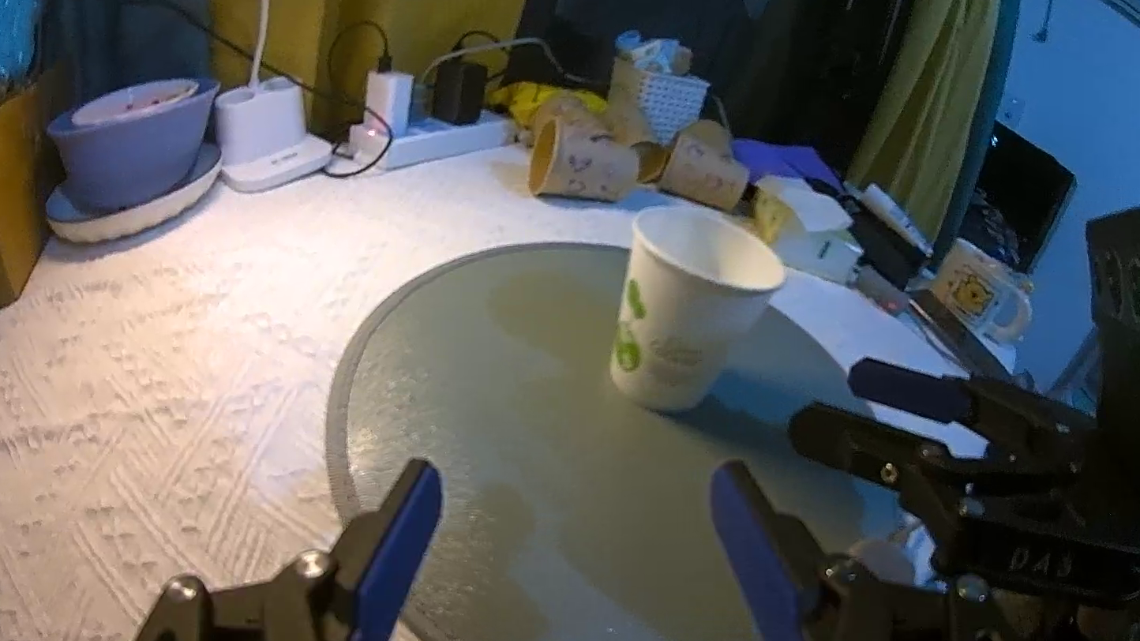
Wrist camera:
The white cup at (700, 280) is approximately 5.6 cm in width.
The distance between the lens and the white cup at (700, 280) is 17.8 cm.
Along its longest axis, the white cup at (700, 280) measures 10.0 cm.
